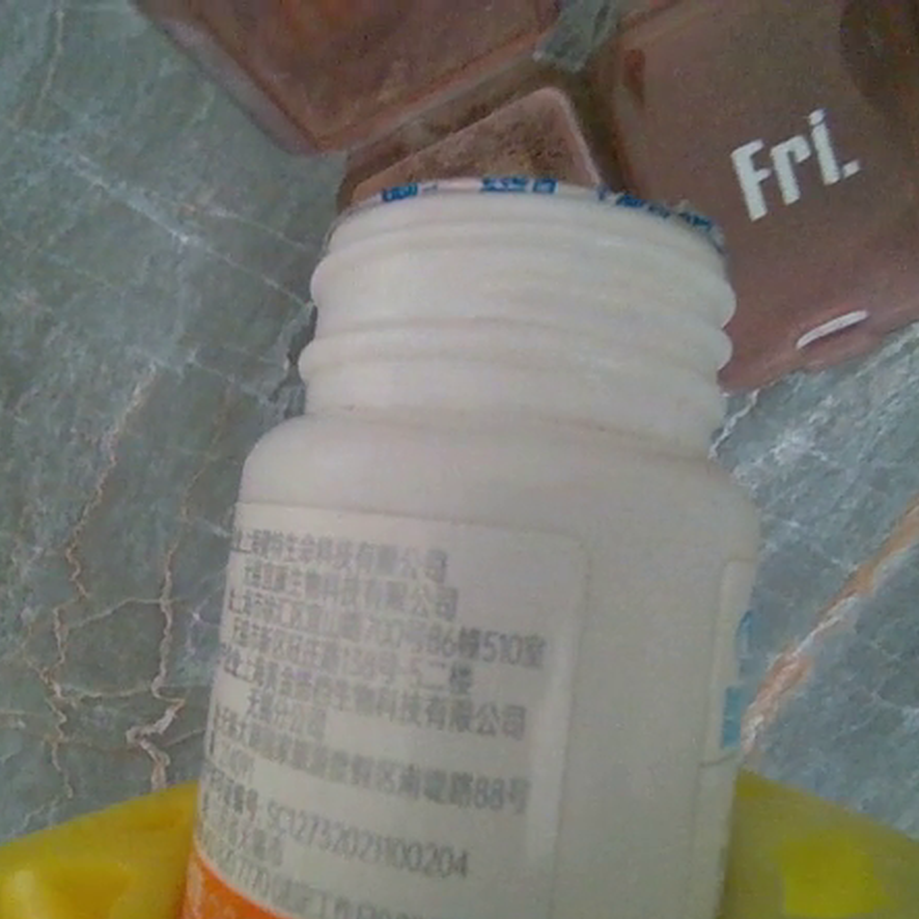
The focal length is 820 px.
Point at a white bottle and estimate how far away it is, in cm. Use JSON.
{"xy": [484, 602], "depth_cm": 5.4}
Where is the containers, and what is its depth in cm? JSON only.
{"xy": [816, 187], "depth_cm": 7.8}
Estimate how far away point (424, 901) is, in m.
0.053
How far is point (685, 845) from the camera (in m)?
0.058
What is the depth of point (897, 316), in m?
0.084
